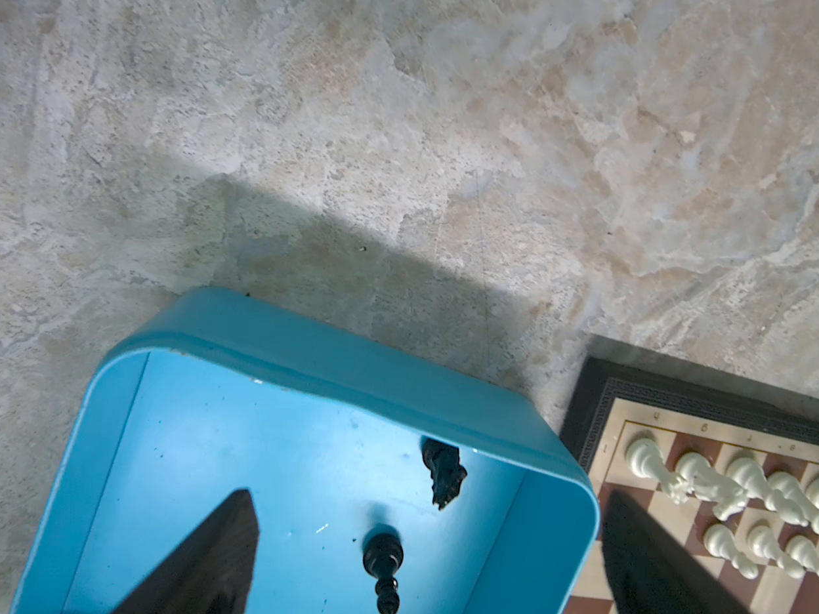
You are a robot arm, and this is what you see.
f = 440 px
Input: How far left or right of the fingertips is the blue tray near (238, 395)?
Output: left 8.1 cm
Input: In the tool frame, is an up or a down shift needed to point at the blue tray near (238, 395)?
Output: down
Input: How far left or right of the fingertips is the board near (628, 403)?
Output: right 9.9 cm
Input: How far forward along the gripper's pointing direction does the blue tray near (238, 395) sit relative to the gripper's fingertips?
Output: 8.8 cm
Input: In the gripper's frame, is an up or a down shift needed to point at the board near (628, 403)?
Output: down
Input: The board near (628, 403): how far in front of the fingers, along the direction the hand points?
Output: 10.1 cm
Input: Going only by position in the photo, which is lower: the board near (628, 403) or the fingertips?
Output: the fingertips
